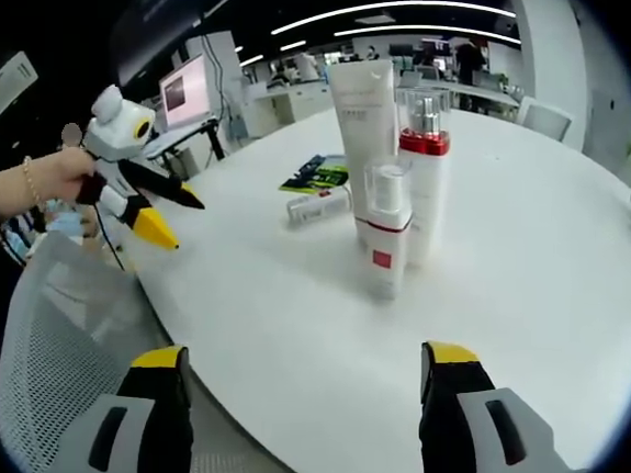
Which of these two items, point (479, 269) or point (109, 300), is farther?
point (109, 300)

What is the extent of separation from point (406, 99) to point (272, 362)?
9.12 inches

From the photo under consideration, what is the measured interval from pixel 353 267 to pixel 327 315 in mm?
62

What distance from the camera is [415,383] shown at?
13.6 centimetres

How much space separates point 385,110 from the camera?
159 millimetres

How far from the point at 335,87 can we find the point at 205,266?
0.856 ft

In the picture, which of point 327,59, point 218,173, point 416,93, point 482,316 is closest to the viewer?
point 416,93

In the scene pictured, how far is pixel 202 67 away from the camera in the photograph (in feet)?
1.758

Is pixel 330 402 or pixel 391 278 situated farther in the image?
pixel 391 278

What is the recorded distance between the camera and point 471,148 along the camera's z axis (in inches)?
16.88

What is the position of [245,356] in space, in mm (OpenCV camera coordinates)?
(-61, 106, 179)

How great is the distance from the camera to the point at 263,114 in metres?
3.356

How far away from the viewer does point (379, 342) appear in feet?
0.559

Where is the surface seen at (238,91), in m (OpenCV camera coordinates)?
(-1.330, -2.609, 3.405)

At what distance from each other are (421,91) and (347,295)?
0.185 m

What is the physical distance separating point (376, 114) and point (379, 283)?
14.1 centimetres

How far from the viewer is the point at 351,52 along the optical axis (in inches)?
158.41

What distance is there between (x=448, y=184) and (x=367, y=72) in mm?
254

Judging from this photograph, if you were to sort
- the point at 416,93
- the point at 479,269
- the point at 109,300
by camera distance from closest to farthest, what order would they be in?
1. the point at 416,93
2. the point at 479,269
3. the point at 109,300

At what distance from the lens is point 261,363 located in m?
0.172

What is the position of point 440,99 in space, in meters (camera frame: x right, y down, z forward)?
(0.087, -0.096, 0.124)

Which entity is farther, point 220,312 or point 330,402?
point 220,312

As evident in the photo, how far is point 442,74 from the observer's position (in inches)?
116.49
